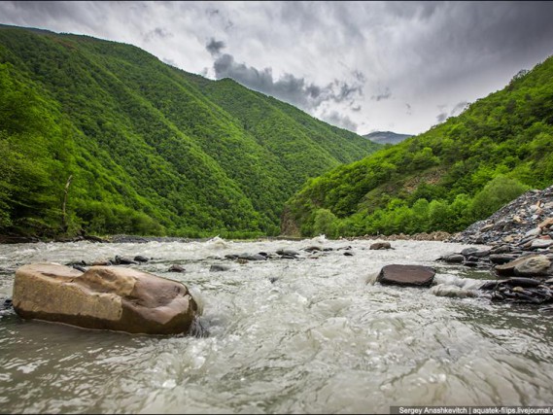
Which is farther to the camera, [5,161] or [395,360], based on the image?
[5,161]

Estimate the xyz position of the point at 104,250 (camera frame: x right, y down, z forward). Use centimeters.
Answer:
(-1179, 294, 1947)

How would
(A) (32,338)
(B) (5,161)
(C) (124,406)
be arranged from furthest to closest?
(B) (5,161), (A) (32,338), (C) (124,406)

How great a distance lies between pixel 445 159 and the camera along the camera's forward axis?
69281 millimetres

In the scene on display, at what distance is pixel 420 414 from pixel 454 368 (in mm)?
1068

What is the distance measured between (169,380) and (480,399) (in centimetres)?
324

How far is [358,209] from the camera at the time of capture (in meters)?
74.5

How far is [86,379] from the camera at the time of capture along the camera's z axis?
3.20 meters

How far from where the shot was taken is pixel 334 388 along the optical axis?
300 cm

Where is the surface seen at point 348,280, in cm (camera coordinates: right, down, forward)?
(235, 238, 915)

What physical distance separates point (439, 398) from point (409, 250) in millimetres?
18585

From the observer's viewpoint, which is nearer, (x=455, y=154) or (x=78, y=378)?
(x=78, y=378)

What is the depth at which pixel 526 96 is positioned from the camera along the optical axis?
60.6m

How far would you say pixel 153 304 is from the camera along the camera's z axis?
489cm

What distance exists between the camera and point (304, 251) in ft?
71.5

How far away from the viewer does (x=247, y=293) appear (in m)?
7.63

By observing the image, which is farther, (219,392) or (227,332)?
(227,332)

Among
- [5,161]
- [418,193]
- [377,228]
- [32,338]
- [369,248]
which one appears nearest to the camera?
[32,338]

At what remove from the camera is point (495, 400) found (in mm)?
2689

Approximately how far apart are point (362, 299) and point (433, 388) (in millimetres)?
3630

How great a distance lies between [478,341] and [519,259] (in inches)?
202

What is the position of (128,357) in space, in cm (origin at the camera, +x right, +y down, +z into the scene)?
(-198, 201, 380)

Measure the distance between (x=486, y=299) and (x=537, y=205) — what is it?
1533 cm
